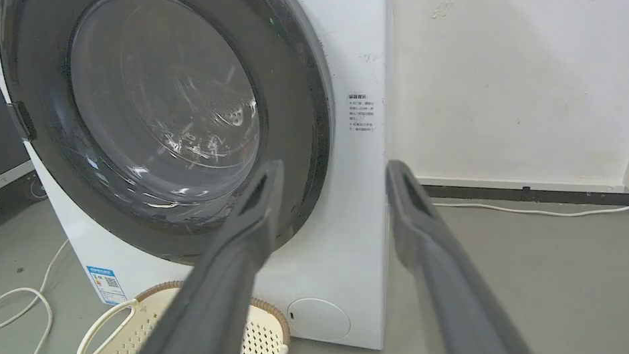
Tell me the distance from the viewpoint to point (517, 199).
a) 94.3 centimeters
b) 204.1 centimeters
a

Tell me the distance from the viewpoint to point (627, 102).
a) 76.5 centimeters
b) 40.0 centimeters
a

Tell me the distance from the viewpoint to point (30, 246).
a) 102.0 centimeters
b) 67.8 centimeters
a

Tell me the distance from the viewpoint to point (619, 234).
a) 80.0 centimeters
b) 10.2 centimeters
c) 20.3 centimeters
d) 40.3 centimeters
a

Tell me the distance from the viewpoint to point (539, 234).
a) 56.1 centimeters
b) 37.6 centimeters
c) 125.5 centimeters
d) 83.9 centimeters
d

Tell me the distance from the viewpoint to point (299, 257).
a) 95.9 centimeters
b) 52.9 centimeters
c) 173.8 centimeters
b

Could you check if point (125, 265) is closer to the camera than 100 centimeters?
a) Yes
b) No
a

